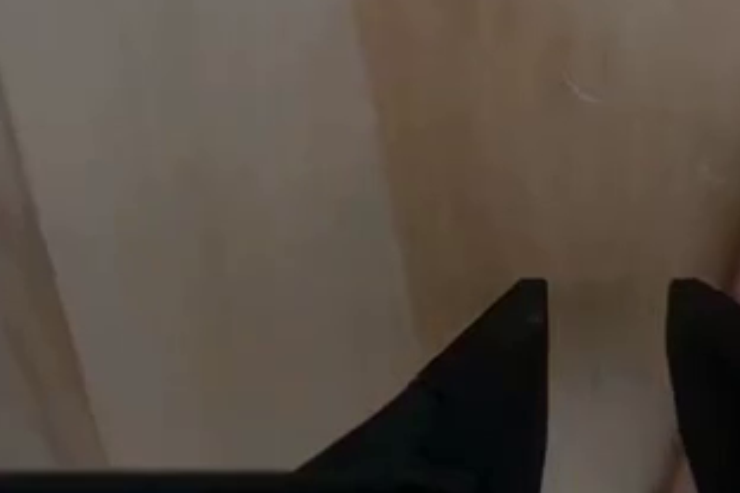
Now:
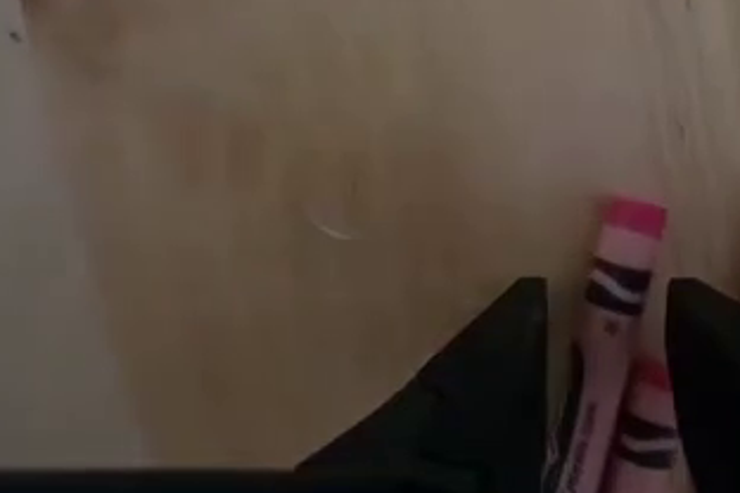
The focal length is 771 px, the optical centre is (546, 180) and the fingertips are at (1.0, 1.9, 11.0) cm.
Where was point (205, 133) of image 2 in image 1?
[474, 1]
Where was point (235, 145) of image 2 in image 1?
[500, 14]
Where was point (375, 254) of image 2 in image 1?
[614, 116]
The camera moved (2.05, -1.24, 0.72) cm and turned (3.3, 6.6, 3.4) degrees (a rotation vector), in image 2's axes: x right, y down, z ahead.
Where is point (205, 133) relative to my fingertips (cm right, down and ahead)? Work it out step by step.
Match in image 1: (474, 1)
Lens distortion: small
With the camera's turn undone = (474, 1) rotated by (-3.3, -6.6, -3.4) degrees = (375, 52)
Parallax in x = 375 - 205 = 170 px
Pixels from centre = 375 - 546 = -171 px
Depth = (focal length * move right - pixels from centre * move ahead) / parallax = (771 * 2.05 - (-171) * 0.72) / 170 = (1580.55 - (-123.12)) / 170 = 1703.67 / 170 = 10.0 cm
Right of the camera = (x - centre x) * depth / focal length = (205 - 546) * 10.0 / 771 = -4.4 cm
Down from the camera = (y - centre y) * depth / focal length = (133 - 180) * 10.0 / 771 = -0.6 cm
From the fingertips = (right, down, depth) - fingertips = (-4.4, -0.6, 10.0) - (1.0, 1.9, 11.0) = (-5.4, -2.5, -1.0) cm
Between the fingers? no
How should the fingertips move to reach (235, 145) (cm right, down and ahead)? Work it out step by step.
Match in image 1: (500, 14)
Lens distortion: small
With the camera's turn undone = (500, 14) rotated by (-3.3, -6.6, -3.4) degrees = (402, 64)
Parallax in x = 402 - 235 = 167 px
Pixels from centre = 402 - 546 = -144 px
Depth = (focal length * move right - pixels from centre * move ahead) / parallax = (771 * 2.05 - (-144) * 0.72) / 167 = (1580.55 - (-103.68)) / 167 = 1684.23 / 167 = 10.1 cm
Right of the camera = (x - centre x) * depth / focal length = (235 - 546) * 10.1 / 771 = -4.1 cm
Down from the camera = (y - centre y) * depth / focal length = (145 - 180) * 10.1 / 771 = -0.5 cm
From the fingertips = (right, down, depth) - fingertips = (-4.1, -0.5, 10.1) - (1.0, 1.9, 11.0) = (-5.1, -2.4, -0.9) cm
Between the fingers? no
